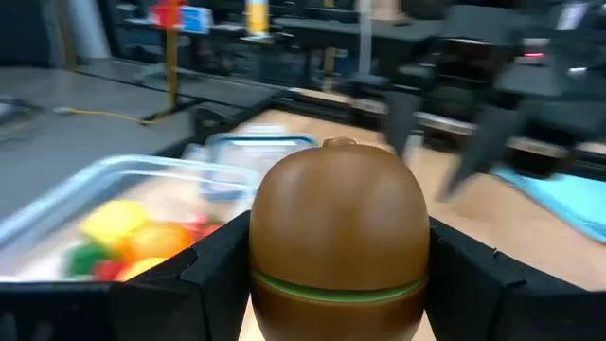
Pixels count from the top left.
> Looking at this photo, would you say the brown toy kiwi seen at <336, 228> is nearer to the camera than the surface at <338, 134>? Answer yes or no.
Yes.
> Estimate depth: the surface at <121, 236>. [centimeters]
26.8 cm.
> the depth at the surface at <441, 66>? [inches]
It's roughly 10.1 in from the lens.
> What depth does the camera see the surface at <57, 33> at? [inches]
134.5 in or so.
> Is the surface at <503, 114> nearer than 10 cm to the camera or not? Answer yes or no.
No.
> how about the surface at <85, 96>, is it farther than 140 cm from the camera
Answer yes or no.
Yes.
